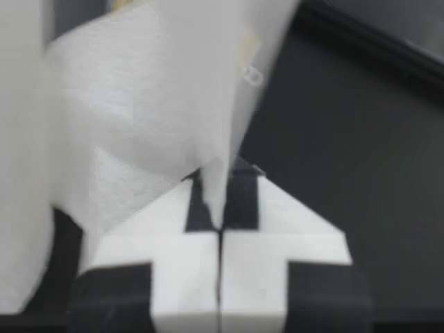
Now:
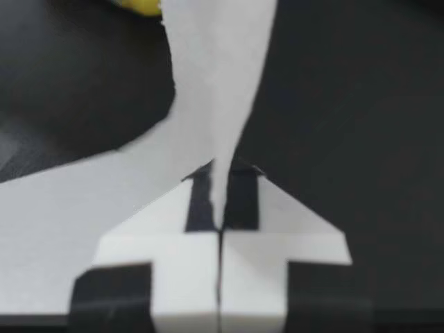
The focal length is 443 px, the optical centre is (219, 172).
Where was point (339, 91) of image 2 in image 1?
[370, 155]
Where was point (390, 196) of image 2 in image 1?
[426, 240]
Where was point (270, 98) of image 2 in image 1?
[319, 160]
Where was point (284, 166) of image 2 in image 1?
[342, 217]
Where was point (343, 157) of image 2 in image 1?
[385, 208]
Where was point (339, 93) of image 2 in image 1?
[370, 156]
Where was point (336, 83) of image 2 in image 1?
[366, 148]
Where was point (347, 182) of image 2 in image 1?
[393, 230]
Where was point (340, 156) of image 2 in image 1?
[382, 208]
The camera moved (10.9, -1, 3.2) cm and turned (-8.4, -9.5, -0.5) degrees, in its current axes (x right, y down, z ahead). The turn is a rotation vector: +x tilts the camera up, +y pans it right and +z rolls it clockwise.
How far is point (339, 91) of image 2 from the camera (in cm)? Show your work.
In image 1: (370, 155)
Lens distortion: small
With the camera's turn undone = (370, 155) rotated by (8.4, 9.5, 0.5) degrees = (462, 87)
Disparity in x = 462 - 339 = 123 px
Pixels from centre = 462 - 219 = 243 px
Depth = (focal length * move right - pixels from centre * move ahead) / disparity = (443 * 10.9 - 243 * 3.2) / 123 = (4828.7 - 777.6) / 123 = 4051.1 / 123 = 32.9 cm
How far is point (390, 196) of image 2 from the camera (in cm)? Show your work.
In image 1: (426, 240)
Lens distortion: small
With the camera's turn undone = (426, 240) rotated by (8.4, 9.5, 0.5) degrees = (520, 180)
Disparity in x = 520 - 390 = 130 px
Pixels from centre = 520 - 219 = 301 px
Depth = (focal length * move right - pixels from centre * move ahead) / disparity = (443 * 10.9 - 301 * 3.2) / 130 = (4828.7 - 963.2) / 130 = 3865.5 / 130 = 29.7 cm
